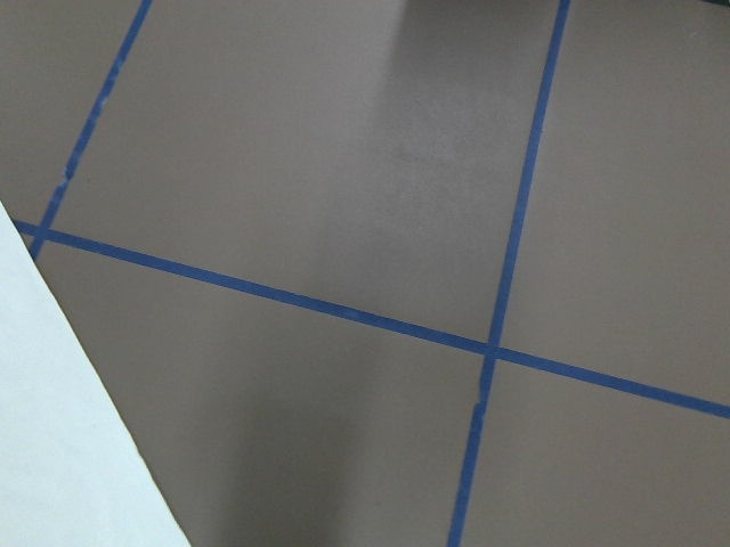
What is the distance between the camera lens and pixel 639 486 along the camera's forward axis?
0.414m

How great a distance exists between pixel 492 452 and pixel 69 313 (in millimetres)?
368

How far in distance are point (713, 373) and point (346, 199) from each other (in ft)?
1.123

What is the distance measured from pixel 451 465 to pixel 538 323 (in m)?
0.138

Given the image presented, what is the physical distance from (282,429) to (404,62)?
355 mm

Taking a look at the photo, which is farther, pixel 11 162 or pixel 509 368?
pixel 11 162

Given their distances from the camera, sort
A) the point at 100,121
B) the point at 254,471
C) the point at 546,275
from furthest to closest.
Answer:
1. the point at 100,121
2. the point at 546,275
3. the point at 254,471

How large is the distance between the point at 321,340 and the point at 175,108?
258 mm

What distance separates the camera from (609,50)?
51.4cm

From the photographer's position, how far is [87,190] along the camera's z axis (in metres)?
0.471

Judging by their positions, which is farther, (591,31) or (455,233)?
(591,31)

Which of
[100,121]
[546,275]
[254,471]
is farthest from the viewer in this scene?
[100,121]

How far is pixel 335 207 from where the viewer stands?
47.0cm

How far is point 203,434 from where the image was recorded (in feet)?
1.380

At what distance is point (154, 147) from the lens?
0.483m

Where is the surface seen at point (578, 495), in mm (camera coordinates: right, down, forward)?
(166, 175, 412)

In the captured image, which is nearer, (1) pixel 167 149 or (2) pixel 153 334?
(2) pixel 153 334

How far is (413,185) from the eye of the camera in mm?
476

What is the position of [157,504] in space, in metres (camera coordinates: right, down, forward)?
(-0.160, 0.179, 0.406)

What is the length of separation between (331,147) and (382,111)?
0.199 feet

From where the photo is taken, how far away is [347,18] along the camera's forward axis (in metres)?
0.520

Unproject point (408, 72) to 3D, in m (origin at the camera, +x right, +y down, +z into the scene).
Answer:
(0.041, -0.191, 0.506)

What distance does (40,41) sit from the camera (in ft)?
1.672
